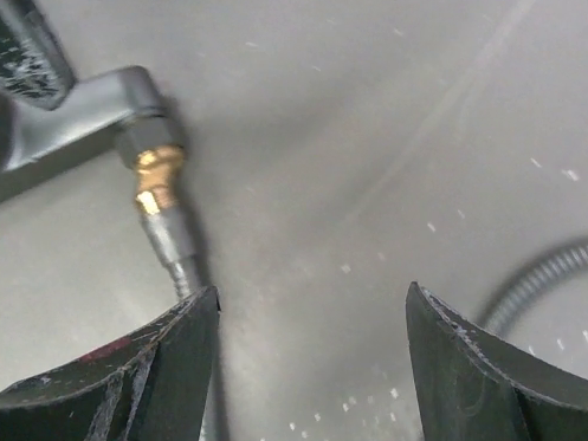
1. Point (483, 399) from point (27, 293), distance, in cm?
23.8 cm
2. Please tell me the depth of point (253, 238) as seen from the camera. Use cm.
23.9 cm
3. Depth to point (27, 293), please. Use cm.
24.4 cm
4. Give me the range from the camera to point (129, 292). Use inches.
9.4 in
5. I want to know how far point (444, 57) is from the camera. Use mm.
248 mm
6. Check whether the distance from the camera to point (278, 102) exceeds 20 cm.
Yep
